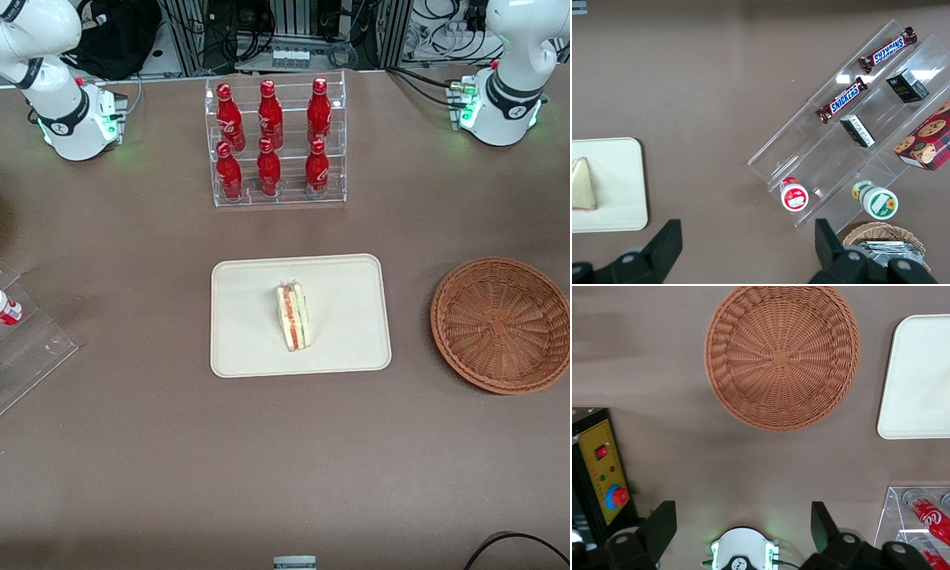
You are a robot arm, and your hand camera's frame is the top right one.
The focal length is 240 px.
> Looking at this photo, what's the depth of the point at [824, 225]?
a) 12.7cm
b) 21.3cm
a
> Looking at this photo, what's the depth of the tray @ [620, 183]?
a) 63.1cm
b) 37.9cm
a
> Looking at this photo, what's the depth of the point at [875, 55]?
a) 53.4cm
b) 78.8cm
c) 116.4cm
a
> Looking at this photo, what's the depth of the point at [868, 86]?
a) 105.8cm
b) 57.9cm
b
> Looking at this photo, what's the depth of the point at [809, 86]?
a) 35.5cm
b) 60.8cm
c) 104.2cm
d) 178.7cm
b
